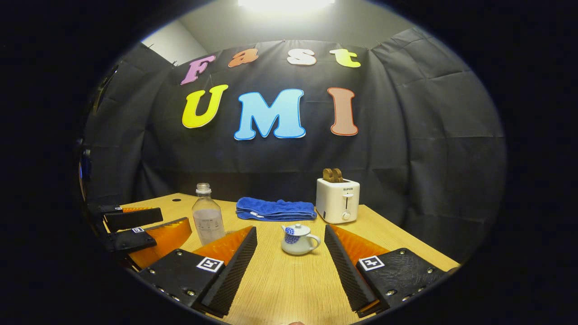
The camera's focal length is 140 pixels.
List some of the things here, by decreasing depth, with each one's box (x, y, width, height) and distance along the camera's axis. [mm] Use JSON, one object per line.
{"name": "brown letter I", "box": [327, 87, 31, 49], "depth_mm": 698}
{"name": "blue letter M", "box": [234, 89, 72, 51], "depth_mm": 686}
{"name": "yellow letter U", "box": [182, 84, 46, 44], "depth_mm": 665}
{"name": "blue towel", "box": [236, 197, 81, 24], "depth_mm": 548}
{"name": "white toaster", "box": [316, 178, 44, 46], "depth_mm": 457}
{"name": "white ceramic teapot", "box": [281, 223, 40, 32], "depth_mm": 289}
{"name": "clear bottle", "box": [192, 183, 33, 63], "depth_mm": 222}

